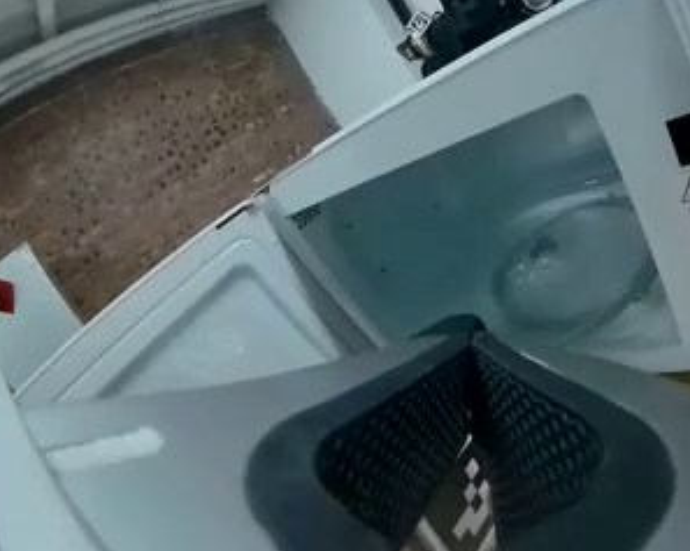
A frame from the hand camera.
please estimate depth for point [224, 163]
No need to be exact. Approx. 2.99 m
Point [414, 233] vs the plate at [572, 247]: is the first one nearer the camera? Return a boolean. False
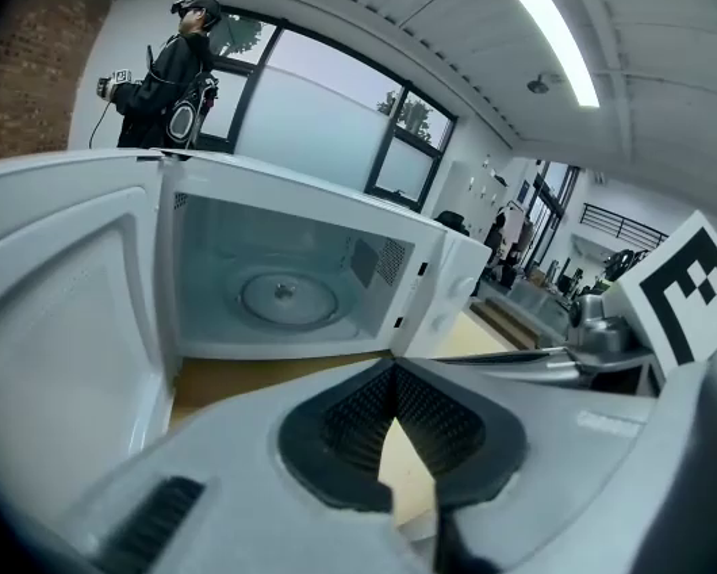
please estimate depth for point [256, 325]
No need to be exact. Approx. 0.29 m
Point [436, 442] vs point [313, 360]: is the first one nearer the camera? Return a boolean. True
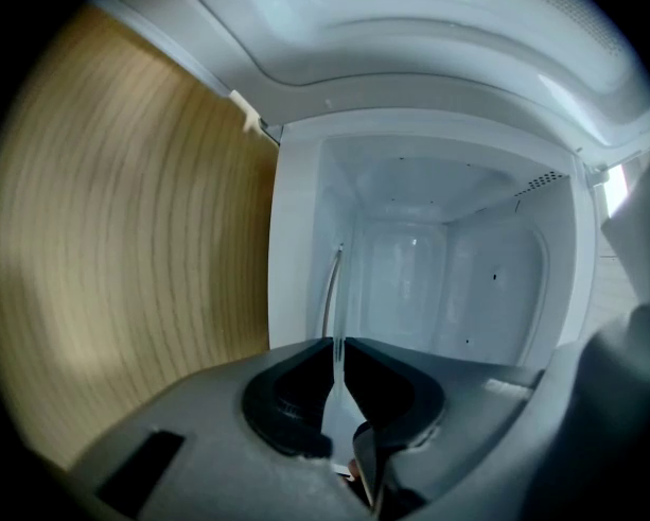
please estimate depth for point [407, 312]
No need to be exact. Approx. 0.30 m
Point [441, 301] vs point [356, 116]: is the first one nearer the camera? Return a boolean. False
